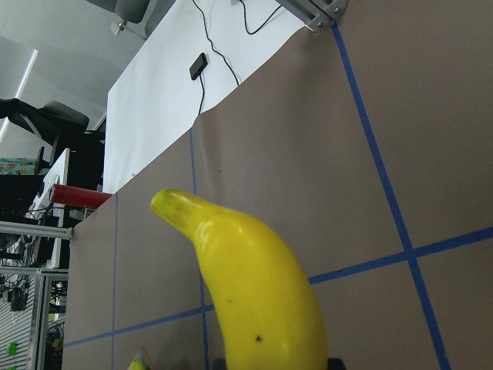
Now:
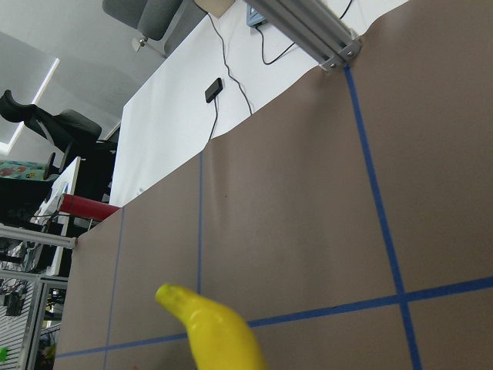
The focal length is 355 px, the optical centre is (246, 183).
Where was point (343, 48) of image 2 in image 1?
[329, 5]
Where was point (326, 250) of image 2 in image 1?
[325, 214]
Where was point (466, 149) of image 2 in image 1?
[463, 96]
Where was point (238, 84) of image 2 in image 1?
[223, 57]
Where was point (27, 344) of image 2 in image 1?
[35, 337]
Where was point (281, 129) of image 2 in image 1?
[271, 96]
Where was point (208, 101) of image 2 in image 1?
[193, 78]
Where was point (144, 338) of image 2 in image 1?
[149, 319]
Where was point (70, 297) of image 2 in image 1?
[72, 286]
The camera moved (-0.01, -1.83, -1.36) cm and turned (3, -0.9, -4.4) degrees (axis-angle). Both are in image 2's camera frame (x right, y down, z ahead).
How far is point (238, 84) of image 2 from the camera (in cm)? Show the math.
Match in image 1: (223, 57)
Lens distortion: small
Without the rotation = (223, 57) rotated by (-3, 0.9, 4.4) degrees = (238, 76)
Parallax in y = 76 - 84 = -8 px, too small to triangulate
Depth ≈ 101.4 cm
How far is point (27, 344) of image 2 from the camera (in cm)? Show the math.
Match in image 1: (35, 337)
Lens distortion: small
Without the rotation = (35, 337) rotated by (-3, 0.9, 4.4) degrees = (26, 341)
Parallax in y = 341 - 344 = -3 px, too small to triangulate
Depth ≈ 165.1 cm
